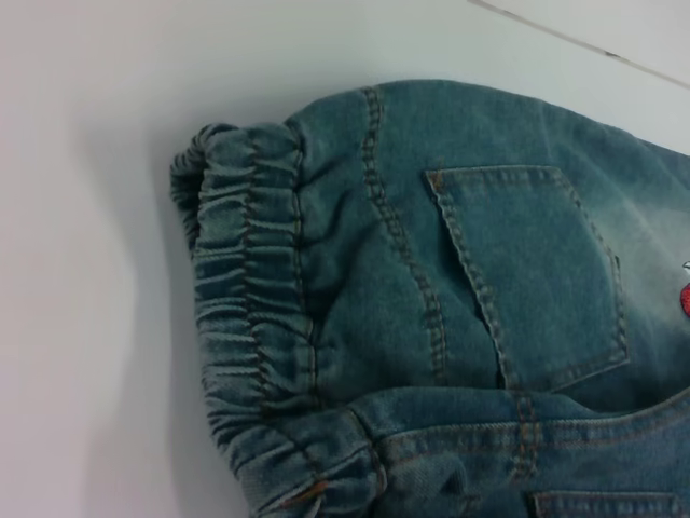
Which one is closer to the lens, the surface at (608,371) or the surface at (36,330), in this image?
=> the surface at (36,330)
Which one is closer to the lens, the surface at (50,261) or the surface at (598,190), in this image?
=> the surface at (50,261)
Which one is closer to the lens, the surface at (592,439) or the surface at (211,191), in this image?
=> the surface at (211,191)
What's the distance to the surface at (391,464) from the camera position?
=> 0.23 m
